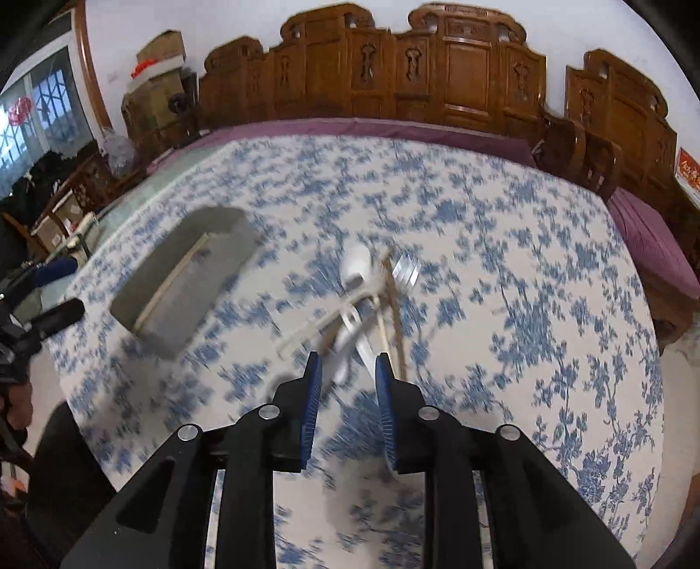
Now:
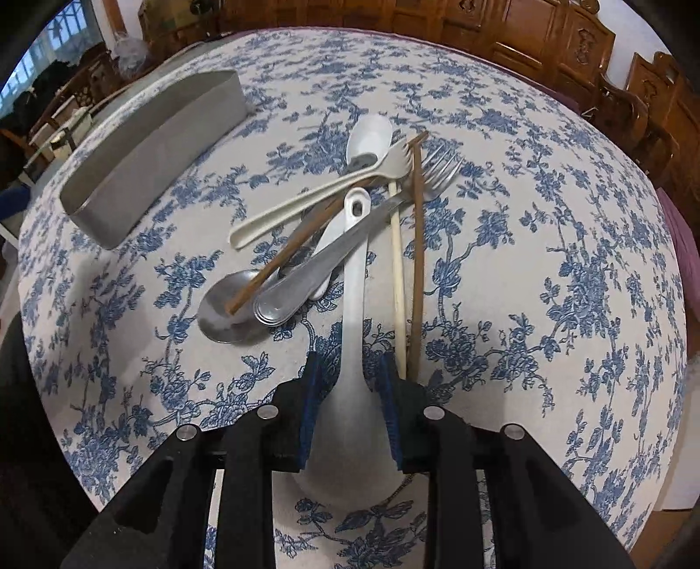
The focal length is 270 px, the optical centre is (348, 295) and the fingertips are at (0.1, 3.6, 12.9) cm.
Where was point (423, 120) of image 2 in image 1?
[390, 233]
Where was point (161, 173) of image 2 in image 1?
[200, 297]
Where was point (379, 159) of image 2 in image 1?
[364, 281]
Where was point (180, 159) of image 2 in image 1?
[213, 286]
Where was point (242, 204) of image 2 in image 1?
[275, 324]
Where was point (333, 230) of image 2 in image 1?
[342, 336]
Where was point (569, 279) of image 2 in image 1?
[513, 329]
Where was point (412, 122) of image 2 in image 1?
[383, 237]
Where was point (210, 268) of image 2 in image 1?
[264, 371]
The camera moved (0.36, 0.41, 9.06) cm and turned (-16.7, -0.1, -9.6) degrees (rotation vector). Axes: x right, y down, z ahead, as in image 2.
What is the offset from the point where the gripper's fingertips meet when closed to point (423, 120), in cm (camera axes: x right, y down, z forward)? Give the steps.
In image 1: (390, 233)
Lens distortion: too large to triangulate
Depth ≈ 21.3 cm
Right of the camera ≈ 7.2 cm
Down from the camera ≈ -16.8 cm
From the fingertips = (right, down, depth) - fingertips = (7.2, -16.8, 21.3) - (0.1, 3.6, 12.9) = (7.1, -20.4, 8.4) cm
Between the fingers? no
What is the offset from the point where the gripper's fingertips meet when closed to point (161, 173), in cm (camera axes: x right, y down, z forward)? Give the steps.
In image 1: (200, 297)
Lens distortion: too large to triangulate
Depth ≈ 17.2 cm
Right of the camera ≈ -16.0 cm
Down from the camera ≈ -10.5 cm
From the fingertips = (right, down, depth) - fingertips = (-16.0, -10.5, 17.2) - (0.1, 3.6, 12.9) = (-16.1, -14.1, 4.3) cm
Between the fingers? no
